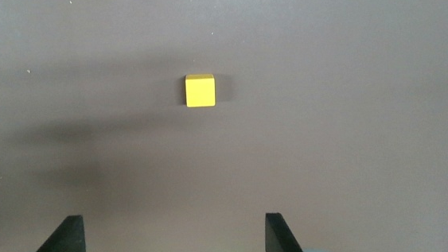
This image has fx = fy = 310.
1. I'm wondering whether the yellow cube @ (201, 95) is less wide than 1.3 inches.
nope
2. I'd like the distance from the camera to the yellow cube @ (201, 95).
Seen from the camera, the yellow cube @ (201, 95) lies at a depth of 21.3 inches.
